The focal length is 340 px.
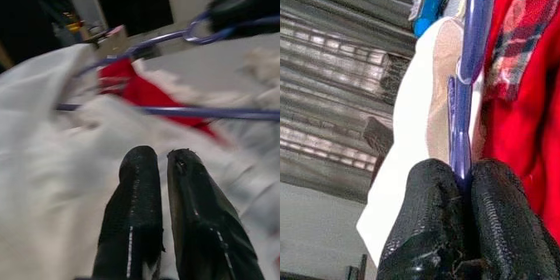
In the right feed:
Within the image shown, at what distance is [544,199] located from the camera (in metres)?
0.19

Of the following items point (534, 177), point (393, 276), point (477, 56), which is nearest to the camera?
point (393, 276)

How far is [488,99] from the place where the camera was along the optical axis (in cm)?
24.2

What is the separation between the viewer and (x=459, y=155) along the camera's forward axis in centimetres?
9.2

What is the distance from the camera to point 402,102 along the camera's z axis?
11.15 inches

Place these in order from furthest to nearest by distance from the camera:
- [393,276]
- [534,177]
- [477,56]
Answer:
[534,177] → [477,56] → [393,276]

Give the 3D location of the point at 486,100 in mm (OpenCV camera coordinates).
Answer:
(49, -29, 245)

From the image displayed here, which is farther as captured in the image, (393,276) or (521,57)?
(521,57)

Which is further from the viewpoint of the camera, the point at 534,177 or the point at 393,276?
the point at 534,177

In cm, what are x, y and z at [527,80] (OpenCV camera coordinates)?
(6.8, -3.7, 20.9)

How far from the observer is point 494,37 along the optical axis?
0.32 meters

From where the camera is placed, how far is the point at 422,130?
9.78 inches

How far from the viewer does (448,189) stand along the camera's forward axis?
0.08 meters

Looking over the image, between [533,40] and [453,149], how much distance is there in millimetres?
156

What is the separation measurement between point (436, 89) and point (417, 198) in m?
0.17

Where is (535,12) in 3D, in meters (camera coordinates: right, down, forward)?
(0.080, -0.089, 0.230)

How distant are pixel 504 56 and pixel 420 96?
68 mm

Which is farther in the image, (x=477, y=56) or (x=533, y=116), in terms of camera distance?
(x=533, y=116)

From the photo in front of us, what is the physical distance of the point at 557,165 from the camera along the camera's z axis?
185 mm

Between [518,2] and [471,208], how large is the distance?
0.22 meters

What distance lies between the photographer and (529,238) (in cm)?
6.3

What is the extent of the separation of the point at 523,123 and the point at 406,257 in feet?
0.54

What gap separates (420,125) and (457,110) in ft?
0.52
